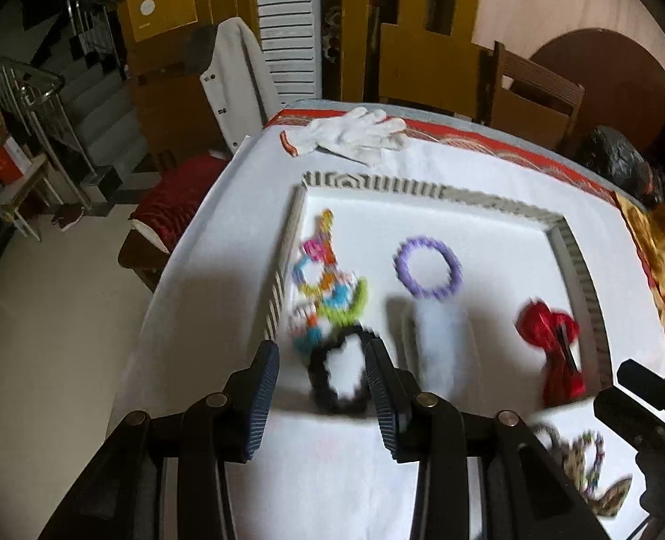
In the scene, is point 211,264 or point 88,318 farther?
point 88,318

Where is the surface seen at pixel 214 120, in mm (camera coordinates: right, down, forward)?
(-380, -490, 754)

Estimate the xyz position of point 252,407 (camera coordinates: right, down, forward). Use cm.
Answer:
(-2.3, 4.1, 7.3)

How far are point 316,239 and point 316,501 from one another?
223mm

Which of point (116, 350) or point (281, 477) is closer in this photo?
point (281, 477)

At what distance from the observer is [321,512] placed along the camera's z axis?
0.14 metres

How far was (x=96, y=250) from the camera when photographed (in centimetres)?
120.5

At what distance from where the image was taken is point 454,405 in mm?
164

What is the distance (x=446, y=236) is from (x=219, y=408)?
269 mm

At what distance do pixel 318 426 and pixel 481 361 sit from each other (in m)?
0.14

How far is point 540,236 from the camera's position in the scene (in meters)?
0.29

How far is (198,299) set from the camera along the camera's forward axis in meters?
0.23

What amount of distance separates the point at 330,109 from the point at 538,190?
0.38 metres

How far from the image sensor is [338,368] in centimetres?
20.1

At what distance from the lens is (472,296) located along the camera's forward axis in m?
0.24

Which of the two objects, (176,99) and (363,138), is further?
(176,99)

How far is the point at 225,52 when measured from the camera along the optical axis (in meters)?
0.58

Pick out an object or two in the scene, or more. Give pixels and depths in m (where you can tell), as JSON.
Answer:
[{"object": "striped tray", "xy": [432, 189], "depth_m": 0.275}, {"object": "leopard bow", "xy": [595, 479]}, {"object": "colourful bead bracelet", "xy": [321, 261]}, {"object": "white glove", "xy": [350, 134], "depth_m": 0.369}, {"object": "red bow", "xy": [552, 348], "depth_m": 0.199}, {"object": "black scrunchie", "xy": [339, 373], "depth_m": 0.200}]
